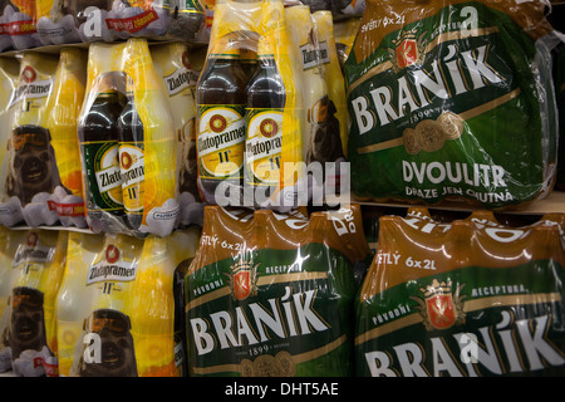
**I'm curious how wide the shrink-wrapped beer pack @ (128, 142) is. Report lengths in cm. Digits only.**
16.1

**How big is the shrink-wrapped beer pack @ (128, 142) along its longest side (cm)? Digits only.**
33.1

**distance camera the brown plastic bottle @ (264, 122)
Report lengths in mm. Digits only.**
1345

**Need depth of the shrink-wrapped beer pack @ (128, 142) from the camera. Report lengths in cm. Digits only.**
144.9

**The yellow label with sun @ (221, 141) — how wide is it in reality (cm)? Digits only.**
7.6

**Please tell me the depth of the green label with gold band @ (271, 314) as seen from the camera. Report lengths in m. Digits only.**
1.304

